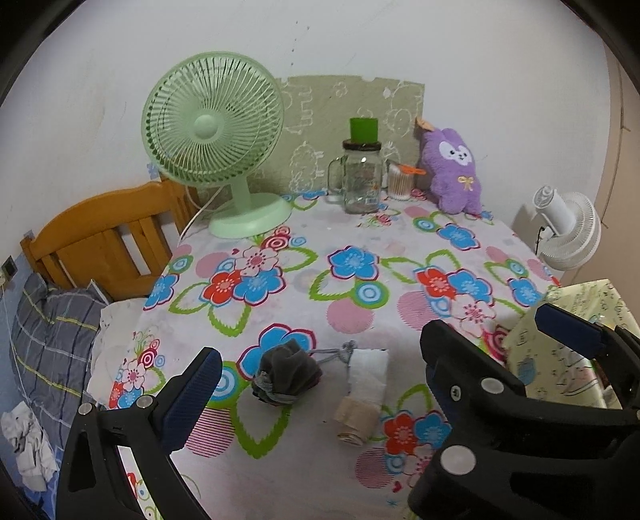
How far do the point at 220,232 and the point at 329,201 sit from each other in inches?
9.35

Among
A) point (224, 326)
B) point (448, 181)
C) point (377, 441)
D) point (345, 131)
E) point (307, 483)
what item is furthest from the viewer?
point (345, 131)

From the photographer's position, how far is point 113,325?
390 mm

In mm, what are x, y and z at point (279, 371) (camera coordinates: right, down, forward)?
(-34, 71, 181)

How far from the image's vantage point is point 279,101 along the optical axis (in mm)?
274

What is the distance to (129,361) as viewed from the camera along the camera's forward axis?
0.226 meters

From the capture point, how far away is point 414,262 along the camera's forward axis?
0.348 m

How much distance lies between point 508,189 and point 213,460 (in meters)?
0.933

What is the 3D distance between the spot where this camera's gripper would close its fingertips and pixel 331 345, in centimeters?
12.5

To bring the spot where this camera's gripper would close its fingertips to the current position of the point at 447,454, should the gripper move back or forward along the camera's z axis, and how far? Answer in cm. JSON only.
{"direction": "back", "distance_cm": 9.6}

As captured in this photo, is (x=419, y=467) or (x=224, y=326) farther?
(x=224, y=326)

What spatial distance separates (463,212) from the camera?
18.83 inches

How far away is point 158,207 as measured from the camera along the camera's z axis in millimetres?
493

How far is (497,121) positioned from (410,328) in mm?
654

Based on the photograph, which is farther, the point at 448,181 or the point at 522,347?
the point at 448,181

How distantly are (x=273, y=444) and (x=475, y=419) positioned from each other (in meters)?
0.186

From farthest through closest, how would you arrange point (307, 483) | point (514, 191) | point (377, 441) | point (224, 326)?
point (514, 191) > point (224, 326) > point (377, 441) > point (307, 483)

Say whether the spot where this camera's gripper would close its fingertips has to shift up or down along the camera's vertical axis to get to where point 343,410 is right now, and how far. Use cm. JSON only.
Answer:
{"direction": "down", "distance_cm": 7.2}

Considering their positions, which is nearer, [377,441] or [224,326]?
[377,441]

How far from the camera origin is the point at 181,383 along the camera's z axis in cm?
7.8

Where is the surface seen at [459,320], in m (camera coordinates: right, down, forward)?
(0.166, 0.049, 0.263)

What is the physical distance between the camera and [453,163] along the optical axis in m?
0.434

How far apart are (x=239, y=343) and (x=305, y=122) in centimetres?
46.4

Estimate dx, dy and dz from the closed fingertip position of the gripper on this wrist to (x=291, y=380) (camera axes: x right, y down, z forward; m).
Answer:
(-0.025, 0.047, 0.056)

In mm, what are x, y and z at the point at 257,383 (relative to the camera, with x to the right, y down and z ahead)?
(-54, 85, 185)

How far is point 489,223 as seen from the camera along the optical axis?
0.447 m

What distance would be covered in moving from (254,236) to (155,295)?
7.89 inches
